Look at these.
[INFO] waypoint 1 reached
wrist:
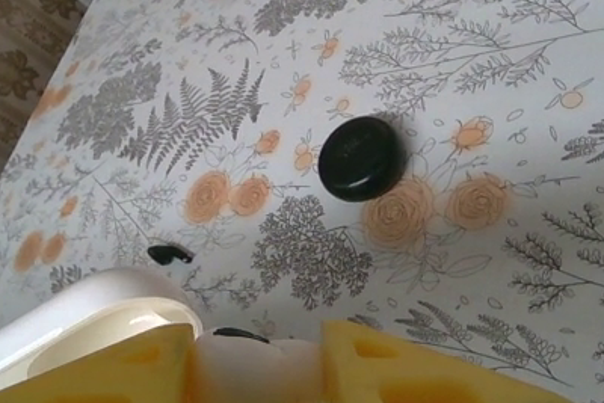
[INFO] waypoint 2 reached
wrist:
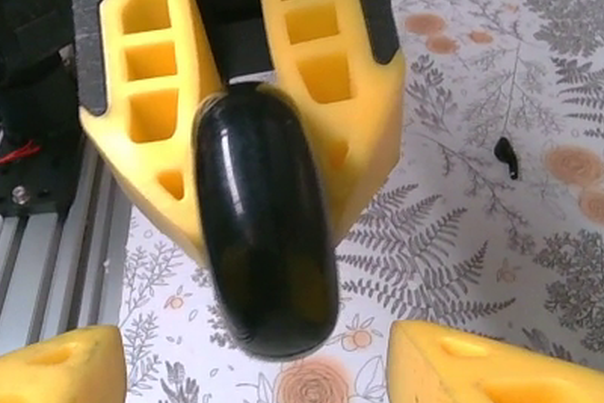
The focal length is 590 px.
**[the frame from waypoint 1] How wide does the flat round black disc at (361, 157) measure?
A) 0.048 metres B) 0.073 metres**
A

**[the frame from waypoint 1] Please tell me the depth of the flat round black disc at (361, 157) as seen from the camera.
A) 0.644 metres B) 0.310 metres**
B

